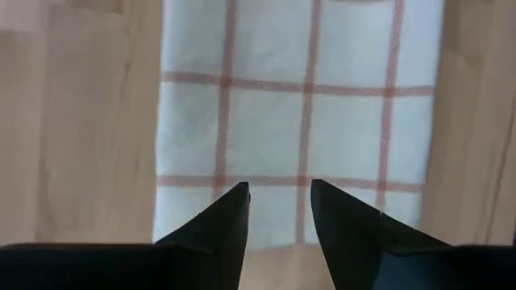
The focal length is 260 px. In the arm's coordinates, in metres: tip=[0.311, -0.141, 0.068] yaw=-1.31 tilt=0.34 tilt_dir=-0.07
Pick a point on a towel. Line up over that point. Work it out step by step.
Towel: at (298, 130)
Spot straight below the gripper: (262, 171)
Error right in the picture ≈ 0.026 m
Error up in the picture ≈ 0.029 m
Picture right, in the arm's axes = (cos(yaw), sin(yaw)) = (cos(-1.31), sin(-1.31)) = (0.258, -0.966)
Picture up, in the arm's axes = (-sin(yaw), cos(yaw)) = (0.966, 0.258)
Move = error right × picture right + error up × picture up = 0.026 × (0.258, -0.966) + 0.029 × (0.966, 0.258) = (0.035, -0.018) m
Goal = tip + move = (0.311, -0.141) + (0.035, -0.018) = (0.346, -0.159) m
Distance to move = √(0.035² + (-0.018)²) = 0.039 m
Lined up to begin with (within 0.02 m)? 0.039 ≥ 0.02, so no
